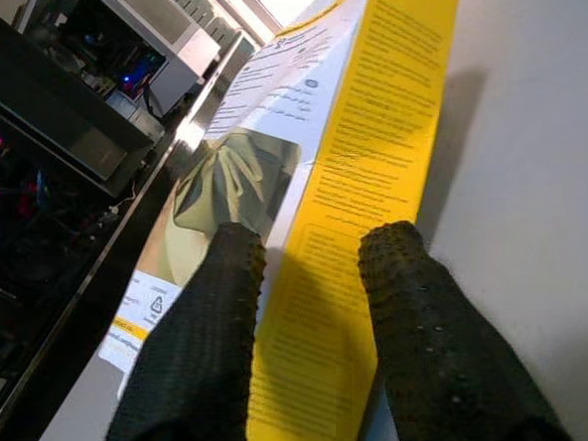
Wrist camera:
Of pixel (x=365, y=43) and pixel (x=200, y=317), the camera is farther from pixel (x=365, y=43).
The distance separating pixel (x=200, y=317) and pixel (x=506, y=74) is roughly 0.135 m.
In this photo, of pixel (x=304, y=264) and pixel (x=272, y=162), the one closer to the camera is pixel (x=304, y=264).
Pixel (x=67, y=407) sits 0.306 m from the camera.
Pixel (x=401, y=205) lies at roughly 0.131 m from the camera.
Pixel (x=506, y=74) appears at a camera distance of 0.141 m.
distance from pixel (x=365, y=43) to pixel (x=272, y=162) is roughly 0.056 m
